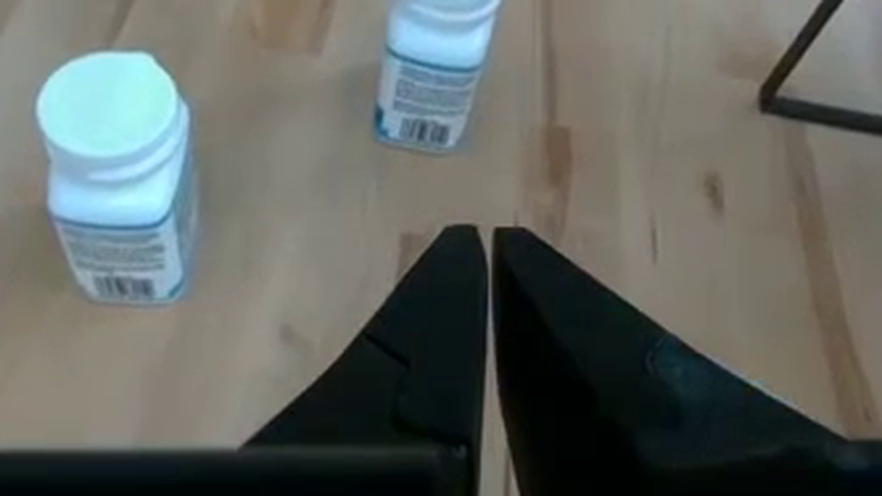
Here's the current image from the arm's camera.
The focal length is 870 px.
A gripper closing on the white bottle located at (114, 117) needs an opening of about 4.1cm.
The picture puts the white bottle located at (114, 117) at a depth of 24.3cm.
